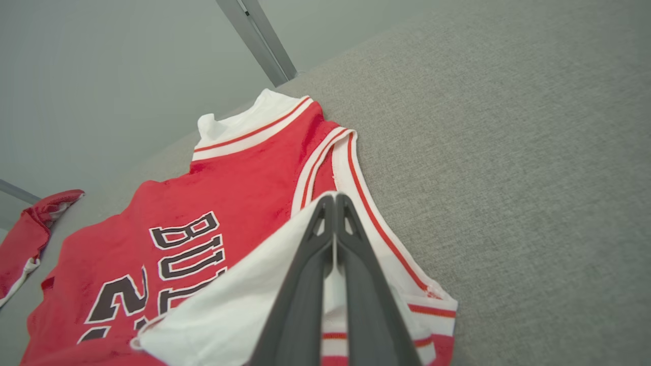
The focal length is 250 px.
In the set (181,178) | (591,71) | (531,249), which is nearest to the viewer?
(531,249)

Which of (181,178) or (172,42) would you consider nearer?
(181,178)

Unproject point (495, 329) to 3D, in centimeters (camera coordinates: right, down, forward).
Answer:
(8.4, 7.2, 11.9)

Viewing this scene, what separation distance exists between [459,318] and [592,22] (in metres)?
0.270

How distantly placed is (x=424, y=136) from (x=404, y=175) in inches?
1.50

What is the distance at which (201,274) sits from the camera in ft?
0.653

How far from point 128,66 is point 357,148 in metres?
0.612

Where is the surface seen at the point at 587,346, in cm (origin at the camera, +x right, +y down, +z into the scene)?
(11.6, 7.3, 10.2)

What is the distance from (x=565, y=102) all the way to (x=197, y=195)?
31.9cm

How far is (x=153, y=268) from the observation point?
0.709 feet

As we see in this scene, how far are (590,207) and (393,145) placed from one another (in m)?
0.123

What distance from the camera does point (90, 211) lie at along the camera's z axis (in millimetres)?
391

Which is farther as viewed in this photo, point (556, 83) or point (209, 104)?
point (209, 104)

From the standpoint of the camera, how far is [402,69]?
0.257m

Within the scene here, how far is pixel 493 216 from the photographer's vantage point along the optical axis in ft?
0.477

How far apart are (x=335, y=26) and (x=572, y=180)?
1.821ft

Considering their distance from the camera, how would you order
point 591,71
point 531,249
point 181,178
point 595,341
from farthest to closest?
point 181,178 > point 591,71 > point 531,249 > point 595,341

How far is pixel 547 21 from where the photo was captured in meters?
0.217

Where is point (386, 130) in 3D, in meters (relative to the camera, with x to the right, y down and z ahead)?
(0.054, -0.044, 0.214)

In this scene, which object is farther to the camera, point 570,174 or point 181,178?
point 181,178

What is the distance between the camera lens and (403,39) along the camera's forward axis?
28.9 cm

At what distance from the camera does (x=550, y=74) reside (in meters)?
0.184

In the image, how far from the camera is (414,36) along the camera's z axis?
0.283 m
